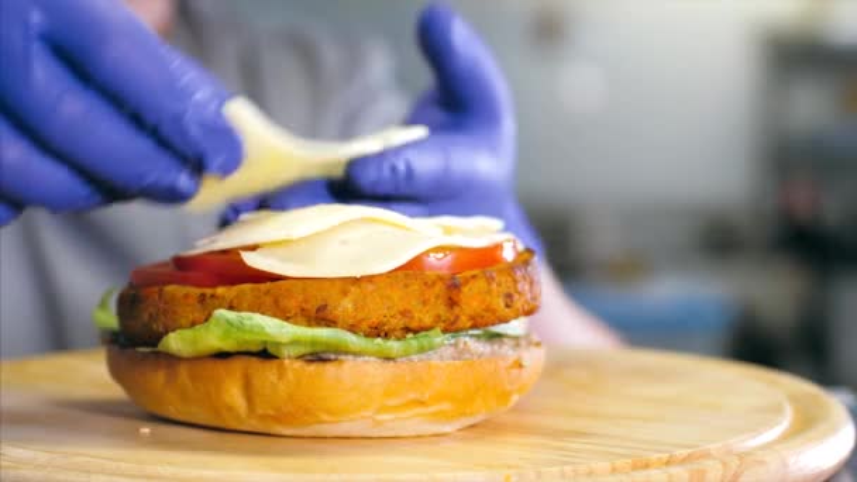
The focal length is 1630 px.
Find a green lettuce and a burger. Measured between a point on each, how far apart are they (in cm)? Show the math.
Green lettuce: at (292, 337), depth ≈ 41.2 cm
Burger: at (331, 323), depth ≈ 41.6 cm
Offset across the image ≈ 1.0 cm
Depth offset = 41.6 − 41.2 = 0.4 cm
Straight-line distance = √(offset across the image² + depth offset²) = √(1.0² + 0.4²) = 1.1 cm
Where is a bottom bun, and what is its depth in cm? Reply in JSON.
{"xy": [327, 392], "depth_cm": 41.7}
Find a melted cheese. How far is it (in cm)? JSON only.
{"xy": [346, 238], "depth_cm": 43.5}
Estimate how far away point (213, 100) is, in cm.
50.0
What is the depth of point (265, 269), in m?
0.427
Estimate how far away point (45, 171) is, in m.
0.501
